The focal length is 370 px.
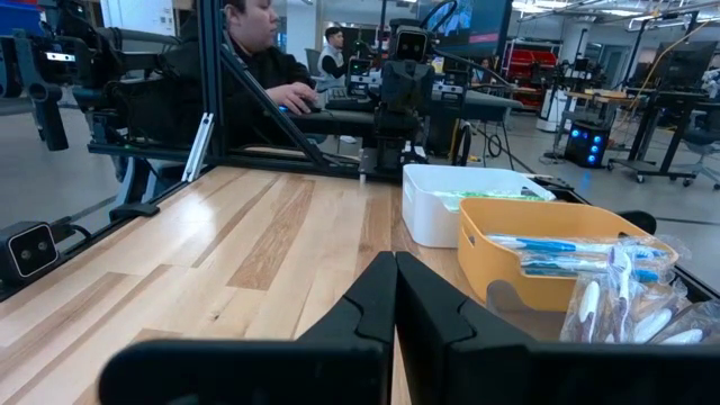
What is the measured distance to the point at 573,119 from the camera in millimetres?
4564

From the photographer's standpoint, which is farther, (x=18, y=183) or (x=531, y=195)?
(x=18, y=183)

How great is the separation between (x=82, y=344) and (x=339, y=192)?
444 millimetres

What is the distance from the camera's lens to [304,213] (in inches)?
22.92

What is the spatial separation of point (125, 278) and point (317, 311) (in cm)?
21.1

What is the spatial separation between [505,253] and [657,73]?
5052 mm

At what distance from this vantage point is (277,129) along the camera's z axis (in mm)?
852

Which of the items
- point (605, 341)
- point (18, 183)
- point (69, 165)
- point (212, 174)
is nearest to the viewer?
point (605, 341)

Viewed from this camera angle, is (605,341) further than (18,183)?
No

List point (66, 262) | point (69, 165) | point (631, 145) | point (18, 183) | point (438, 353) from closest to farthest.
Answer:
point (438, 353), point (66, 262), point (18, 183), point (69, 165), point (631, 145)

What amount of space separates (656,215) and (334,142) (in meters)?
3.389

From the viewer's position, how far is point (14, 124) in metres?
4.033

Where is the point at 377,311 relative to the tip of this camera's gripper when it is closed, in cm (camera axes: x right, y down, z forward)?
(-0.7, 0.1, -4.1)

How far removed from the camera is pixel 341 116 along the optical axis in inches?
43.56

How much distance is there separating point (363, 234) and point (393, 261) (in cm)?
43.3

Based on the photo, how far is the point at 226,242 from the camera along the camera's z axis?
47.5 cm

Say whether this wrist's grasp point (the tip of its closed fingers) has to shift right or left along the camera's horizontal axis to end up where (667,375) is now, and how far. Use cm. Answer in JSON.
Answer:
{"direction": "right", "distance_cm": 1.9}

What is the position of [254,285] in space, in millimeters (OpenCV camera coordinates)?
(-115, 88, 395)

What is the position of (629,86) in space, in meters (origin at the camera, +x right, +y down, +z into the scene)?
(3.132, -1.381, 4.205)

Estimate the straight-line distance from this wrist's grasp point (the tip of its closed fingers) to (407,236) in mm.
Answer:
432

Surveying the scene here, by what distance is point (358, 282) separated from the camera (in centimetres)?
8.2

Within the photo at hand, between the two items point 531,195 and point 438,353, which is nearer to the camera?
point 438,353

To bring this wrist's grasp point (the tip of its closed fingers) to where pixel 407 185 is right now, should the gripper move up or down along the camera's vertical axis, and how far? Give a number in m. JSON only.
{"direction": "up", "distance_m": 0.048}

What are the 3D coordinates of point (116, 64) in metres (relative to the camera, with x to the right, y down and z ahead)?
(-0.506, -0.290, 0.747)

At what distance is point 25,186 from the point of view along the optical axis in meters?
2.700

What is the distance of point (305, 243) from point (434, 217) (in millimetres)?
176

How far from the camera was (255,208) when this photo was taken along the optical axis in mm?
581
